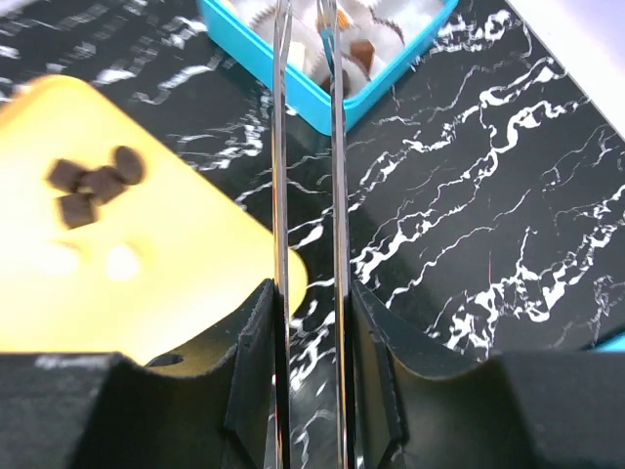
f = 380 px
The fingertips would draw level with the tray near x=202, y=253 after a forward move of 0.13 meters.
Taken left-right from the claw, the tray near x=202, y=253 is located 0.10 meters left.
